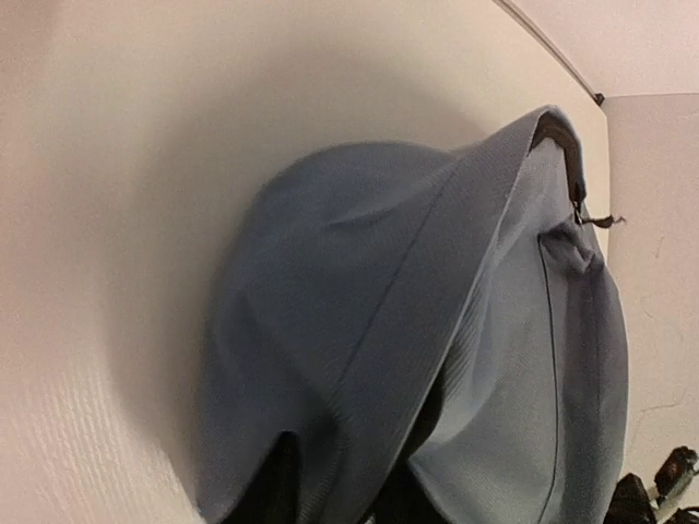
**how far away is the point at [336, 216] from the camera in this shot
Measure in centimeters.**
17.0

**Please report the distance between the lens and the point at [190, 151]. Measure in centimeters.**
14.3

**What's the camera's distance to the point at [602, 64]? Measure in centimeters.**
46.1

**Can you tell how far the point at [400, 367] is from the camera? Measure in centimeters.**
8.1

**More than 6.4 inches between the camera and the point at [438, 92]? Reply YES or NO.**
YES

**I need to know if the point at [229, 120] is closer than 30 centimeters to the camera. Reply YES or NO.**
YES

